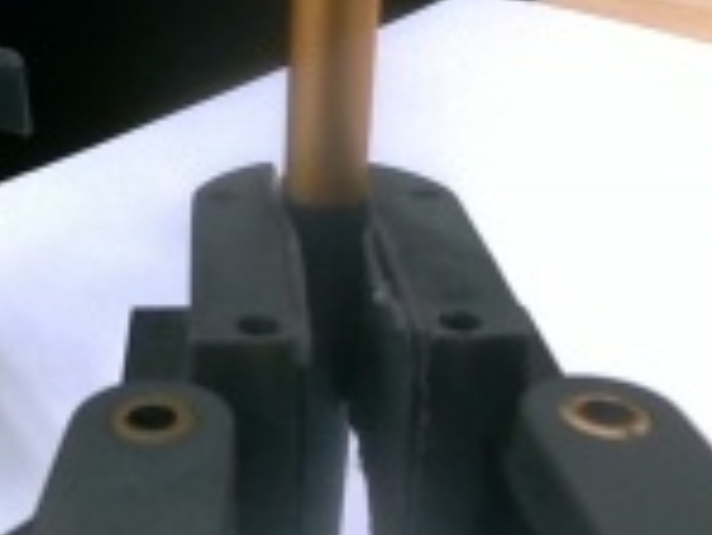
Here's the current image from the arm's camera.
Question: How far away from the viewer does the surface at (x=193, y=437) sit? A rough figure will do.
Answer: 67 millimeters

Question: Of the two, the surface at (x=676, y=532) and the surface at (x=399, y=279), which is closest to the camera?
Answer: The surface at (x=676, y=532)

Question: quick q: the surface at (x=437, y=494) under 150 millimeters from the cam? Write 1 for yes and 0 for no.
Answer: 1

Question: Which lies at the greater depth: the surface at (x=332, y=298) or the surface at (x=93, y=389)?
Answer: The surface at (x=93, y=389)

Question: Does the gap between the lens and the surface at (x=547, y=231) exceed 800 millimeters? Write 1 for yes and 0 for no.
Answer: 0

